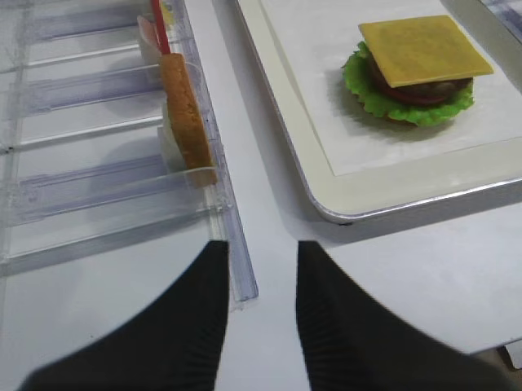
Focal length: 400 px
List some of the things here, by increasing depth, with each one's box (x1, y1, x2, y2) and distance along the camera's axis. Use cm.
bread slice: [160, 54, 217, 186]; 25.3 cm
white tray: [237, 0, 522, 224]; 32.4 cm
brown burger patty: [368, 56, 472, 106]; 33.5 cm
yellow cheese slice: [359, 15, 493, 88]; 34.8 cm
green lettuce leaf: [343, 42, 474, 126]; 36.7 cm
white paper sheet: [260, 0, 522, 176]; 43.2 cm
yellow cheese slice: [160, 1, 175, 26]; 45.8 cm

